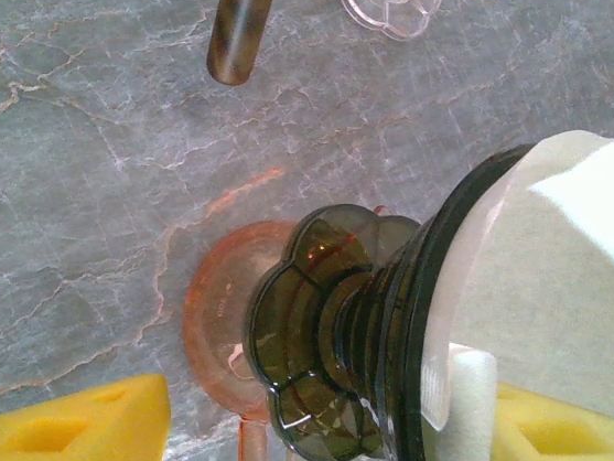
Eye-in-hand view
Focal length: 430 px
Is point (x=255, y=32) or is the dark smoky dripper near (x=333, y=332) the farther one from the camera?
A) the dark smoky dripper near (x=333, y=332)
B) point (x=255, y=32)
B
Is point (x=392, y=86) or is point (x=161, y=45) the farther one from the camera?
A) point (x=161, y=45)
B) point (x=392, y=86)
B
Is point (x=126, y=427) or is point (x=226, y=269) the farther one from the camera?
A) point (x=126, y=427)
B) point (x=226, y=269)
B
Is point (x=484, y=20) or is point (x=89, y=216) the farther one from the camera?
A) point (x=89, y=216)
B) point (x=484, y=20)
B
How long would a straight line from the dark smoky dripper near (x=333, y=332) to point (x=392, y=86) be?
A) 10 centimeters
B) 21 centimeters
B
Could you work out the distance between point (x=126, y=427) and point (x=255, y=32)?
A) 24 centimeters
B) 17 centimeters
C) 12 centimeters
B
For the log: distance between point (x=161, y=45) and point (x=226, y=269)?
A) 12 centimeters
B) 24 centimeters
A
